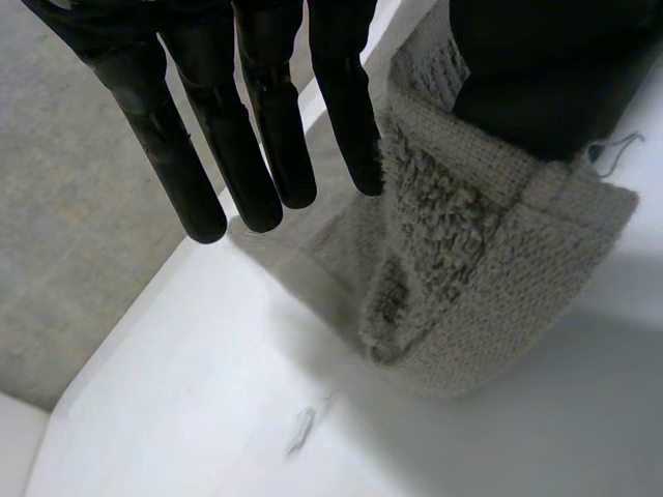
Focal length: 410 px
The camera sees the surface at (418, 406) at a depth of 5.3 inches.
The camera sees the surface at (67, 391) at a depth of 23.0 inches.
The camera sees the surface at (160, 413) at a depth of 10.5 inches.
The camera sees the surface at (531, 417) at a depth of 4.5 inches.
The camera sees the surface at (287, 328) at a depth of 8.3 inches.
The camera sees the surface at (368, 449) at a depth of 5.3 inches.
